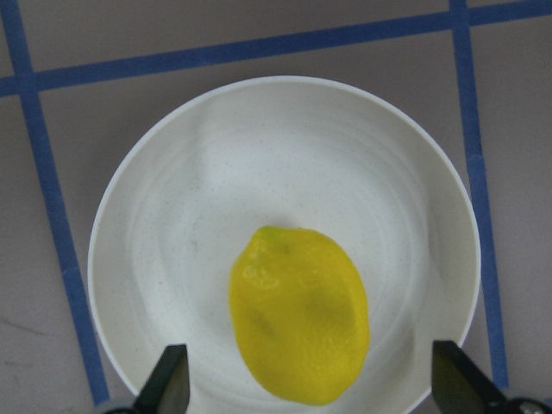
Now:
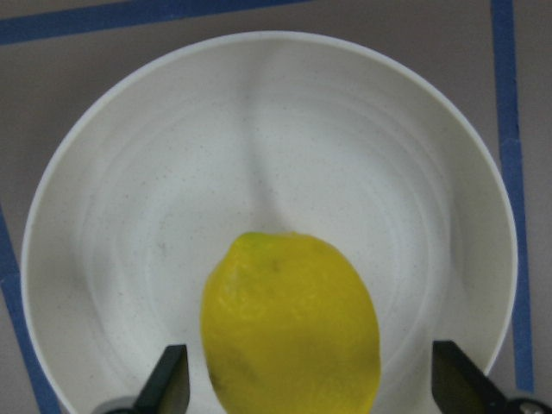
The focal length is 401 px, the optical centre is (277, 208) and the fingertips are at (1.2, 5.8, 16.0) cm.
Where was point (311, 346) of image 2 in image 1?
[314, 307]
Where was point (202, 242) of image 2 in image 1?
[226, 240]
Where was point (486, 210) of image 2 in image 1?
[454, 211]
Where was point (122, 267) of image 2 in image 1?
[162, 261]
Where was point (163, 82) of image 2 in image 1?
[199, 115]
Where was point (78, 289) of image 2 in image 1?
[128, 278]
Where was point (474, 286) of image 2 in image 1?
[448, 276]
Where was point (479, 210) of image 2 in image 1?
[449, 212]
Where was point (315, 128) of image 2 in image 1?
[316, 148]
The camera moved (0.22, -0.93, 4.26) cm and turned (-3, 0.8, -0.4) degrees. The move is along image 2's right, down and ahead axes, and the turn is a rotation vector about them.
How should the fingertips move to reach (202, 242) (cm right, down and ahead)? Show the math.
Match in image 1: (226, 240)
Lens distortion: small
With the camera's turn undone = (226, 240) rotated by (3, -0.8, 0.4) degrees = (220, 219)
Parallax in y = 219 - 242 = -23 px
Pixels from centre = 219 - 208 = 11 px
Depth = (focal length · move down - pixels from centre · move ahead) / parallax = (401 · (-0.93) - 11 · 4.26) / (-23) = (-372.93 - 46.86) / (-23) = -419.79 / (-23) = 18.3 cm
Right of the camera = (x - centre x) · depth / focal length = (202 - 277) · 18.3 / 401 = -3.4 cm
Down from the camera = (y - centre y) · depth / focal length = (242 - 208) · 18.3 / 401 = 1.6 cm
From the fingertips = (right, down, depth) - fingertips = (-3.4, 1.6, 18.3) - (1.2, 5.8, 16.0) = (-4.6, -4.2, 2.3) cm
If I closed now, would that point be between the fingertips? no
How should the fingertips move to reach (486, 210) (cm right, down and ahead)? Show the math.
Match in image 1: (454, 211)
Lens distortion: small
With the camera's turn undone = (454, 211) rotated by (3, -0.8, 0.4) degrees = (448, 191)
Parallax in x = 448 - 486 = -38 px
Pixels from centre = 448 - 277 = 171 px
Depth = (focal length · move right - pixels from centre · move ahead) / parallax = (401 · 0.22 - 171 · 4.26) / (-38) = (88.22 - 728.46) / (-38) = -640.24 / (-38) = 16.8 cm
Right of the camera = (x - centre x) · depth / focal length = (486 - 277) · 16.8 / 401 = 8.8 cm
Down from the camera = (y - centre y) · depth / focal length = (210 - 208) · 16.8 / 401 = 0.1 cm
From the fingertips = (right, down, depth) - fingertips = (8.8, 0.1, 16.8) - (1.2, 5.8, 16.0) = (7.6, -5.7, 0.8) cm
If I closed now, would that point be between the fingertips? no
